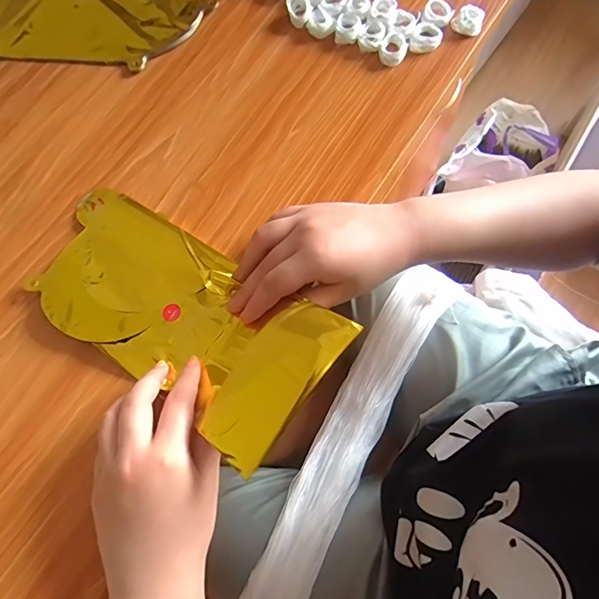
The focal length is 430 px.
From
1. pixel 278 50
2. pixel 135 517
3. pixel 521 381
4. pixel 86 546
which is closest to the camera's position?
pixel 135 517

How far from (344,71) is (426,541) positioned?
0.45 metres

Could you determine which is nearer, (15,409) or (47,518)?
(47,518)

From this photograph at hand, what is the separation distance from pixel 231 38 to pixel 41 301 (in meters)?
0.32

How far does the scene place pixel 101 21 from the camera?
46.3cm

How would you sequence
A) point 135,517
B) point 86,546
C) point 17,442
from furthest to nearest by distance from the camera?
point 17,442 → point 86,546 → point 135,517

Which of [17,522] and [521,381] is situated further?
[521,381]

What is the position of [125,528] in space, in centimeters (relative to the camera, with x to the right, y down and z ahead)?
(-11.0, 14.5, 27.5)

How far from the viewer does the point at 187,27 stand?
1.493 feet

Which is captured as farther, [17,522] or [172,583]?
[17,522]

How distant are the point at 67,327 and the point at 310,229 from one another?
0.701ft

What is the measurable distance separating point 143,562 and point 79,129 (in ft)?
1.27

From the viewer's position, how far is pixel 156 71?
442 millimetres

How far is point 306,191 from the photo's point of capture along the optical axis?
390mm

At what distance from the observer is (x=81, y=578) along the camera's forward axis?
0.30m

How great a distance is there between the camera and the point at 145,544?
0.27 m

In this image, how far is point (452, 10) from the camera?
1.406ft

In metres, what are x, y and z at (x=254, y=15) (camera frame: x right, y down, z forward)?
(-0.048, -0.300, 0.456)

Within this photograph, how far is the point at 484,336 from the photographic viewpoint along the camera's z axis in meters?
0.53

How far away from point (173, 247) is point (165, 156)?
0.322 feet

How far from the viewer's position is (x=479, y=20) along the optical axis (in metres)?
0.42

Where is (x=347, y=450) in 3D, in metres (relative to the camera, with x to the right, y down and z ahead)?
(0.059, 0.185, 0.523)

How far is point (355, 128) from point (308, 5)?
150 mm
